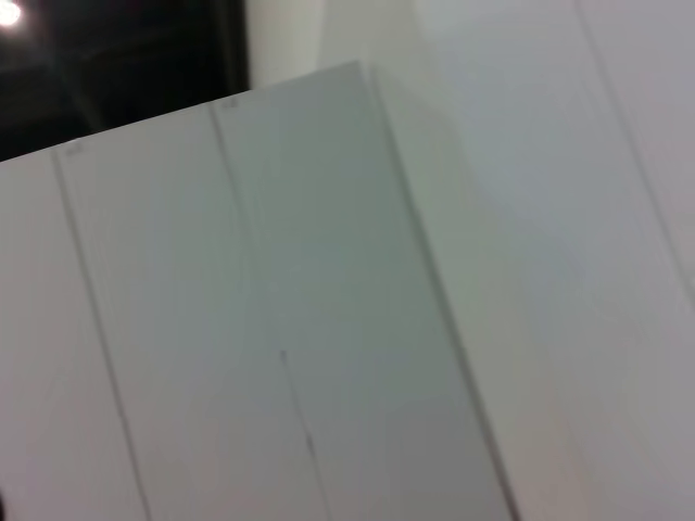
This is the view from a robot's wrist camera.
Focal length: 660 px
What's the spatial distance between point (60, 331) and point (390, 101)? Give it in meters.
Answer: about 0.849 m
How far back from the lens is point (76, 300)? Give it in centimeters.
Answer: about 141.0 cm
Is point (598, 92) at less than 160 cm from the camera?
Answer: yes
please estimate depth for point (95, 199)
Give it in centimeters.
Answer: about 144.0 cm
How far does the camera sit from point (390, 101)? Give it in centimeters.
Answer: about 138.6 cm
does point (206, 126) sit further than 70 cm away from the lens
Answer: yes
